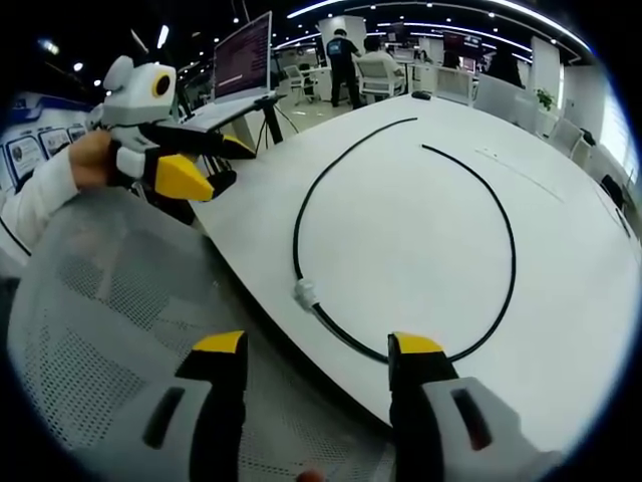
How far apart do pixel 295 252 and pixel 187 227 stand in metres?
0.211

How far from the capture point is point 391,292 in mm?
219

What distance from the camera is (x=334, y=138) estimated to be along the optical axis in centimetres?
50.3

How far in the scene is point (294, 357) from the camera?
197 mm

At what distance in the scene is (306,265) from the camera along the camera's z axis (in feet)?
0.858

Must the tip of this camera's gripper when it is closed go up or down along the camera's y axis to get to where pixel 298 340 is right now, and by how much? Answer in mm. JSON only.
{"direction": "down", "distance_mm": 40}

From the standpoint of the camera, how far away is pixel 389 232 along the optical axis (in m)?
0.275

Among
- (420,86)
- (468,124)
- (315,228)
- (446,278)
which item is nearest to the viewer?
(446,278)

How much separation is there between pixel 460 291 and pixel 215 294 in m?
0.310

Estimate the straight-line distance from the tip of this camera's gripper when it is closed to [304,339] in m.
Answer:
0.087

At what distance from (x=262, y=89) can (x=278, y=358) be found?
0.551m

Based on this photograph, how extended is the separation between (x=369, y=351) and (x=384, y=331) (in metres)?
0.026

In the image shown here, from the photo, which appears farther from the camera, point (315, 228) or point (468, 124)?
point (468, 124)

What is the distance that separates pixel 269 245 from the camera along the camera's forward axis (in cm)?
29.4

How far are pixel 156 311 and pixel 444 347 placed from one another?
29.2 cm

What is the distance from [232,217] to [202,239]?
0.068m

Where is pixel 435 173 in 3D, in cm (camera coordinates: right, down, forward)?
(22.1, -13.3, 34.8)

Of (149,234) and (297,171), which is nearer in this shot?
(149,234)

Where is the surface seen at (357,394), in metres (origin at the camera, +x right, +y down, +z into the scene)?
(0.034, 0.140, 0.156)

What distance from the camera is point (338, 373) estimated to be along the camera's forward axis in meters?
0.173

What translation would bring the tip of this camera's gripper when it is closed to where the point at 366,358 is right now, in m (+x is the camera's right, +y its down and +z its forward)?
(0.040, 0.051, 0.052)

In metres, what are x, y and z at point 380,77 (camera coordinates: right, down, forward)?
(0.741, -2.030, 1.951)

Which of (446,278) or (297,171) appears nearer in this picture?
(446,278)

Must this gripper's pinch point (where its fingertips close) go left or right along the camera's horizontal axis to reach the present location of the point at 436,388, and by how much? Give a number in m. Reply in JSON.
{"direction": "right", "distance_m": 0.037}

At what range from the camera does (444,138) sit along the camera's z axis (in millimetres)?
450

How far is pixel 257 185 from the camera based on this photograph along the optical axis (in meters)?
0.408

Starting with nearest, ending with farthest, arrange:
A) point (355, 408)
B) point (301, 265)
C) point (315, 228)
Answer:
point (355, 408), point (301, 265), point (315, 228)
